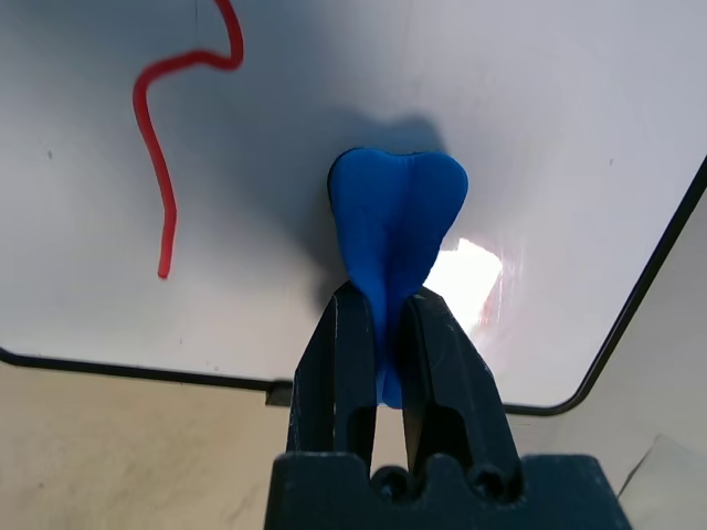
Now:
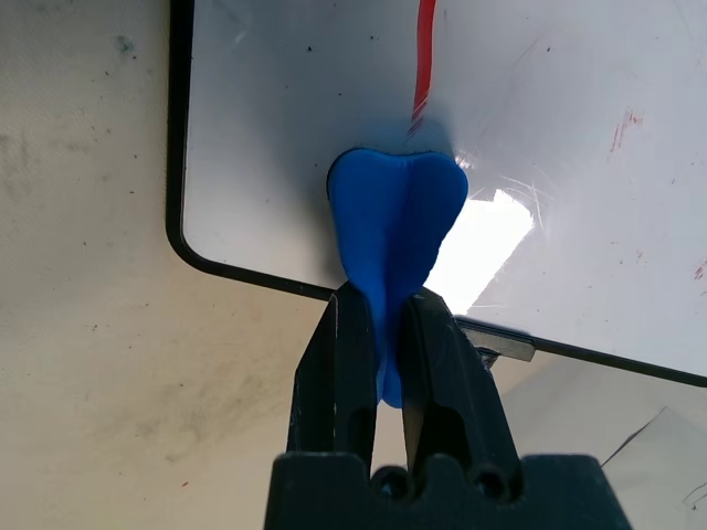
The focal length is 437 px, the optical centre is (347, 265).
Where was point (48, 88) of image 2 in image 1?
out of view
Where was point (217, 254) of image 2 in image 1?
[31, 345]
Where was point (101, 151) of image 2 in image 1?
out of view
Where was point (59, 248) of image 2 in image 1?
out of view
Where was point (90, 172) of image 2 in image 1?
out of view
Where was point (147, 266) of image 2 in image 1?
out of view
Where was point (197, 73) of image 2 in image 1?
out of view
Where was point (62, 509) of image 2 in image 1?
out of view
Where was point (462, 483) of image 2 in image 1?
on the gripper
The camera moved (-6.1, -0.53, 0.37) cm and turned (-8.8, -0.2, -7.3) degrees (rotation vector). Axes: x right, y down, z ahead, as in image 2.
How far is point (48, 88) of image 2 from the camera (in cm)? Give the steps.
Same point in image 1: out of view, so can't triangulate
Depth: about 9.1 cm
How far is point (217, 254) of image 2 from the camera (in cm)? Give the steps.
Same point in image 1: (31, 345)
Lens distortion: small
With the camera's turn undone = (31, 345) rotated by (8.8, 0.2, 7.3) degrees = (33, 237)
Shift in x = 33 - 217 = -184 px
Pixels from centre = 33 - 347 = -314 px
Depth = (focal length * move right - pixels from centre * move ahead) / shift = (437 * (-6.1) - (-314) * 0.37) / (-184) = (-2665.7 - (-116.18)) / (-184) = -2549.52 / (-184) = 13.9 cm
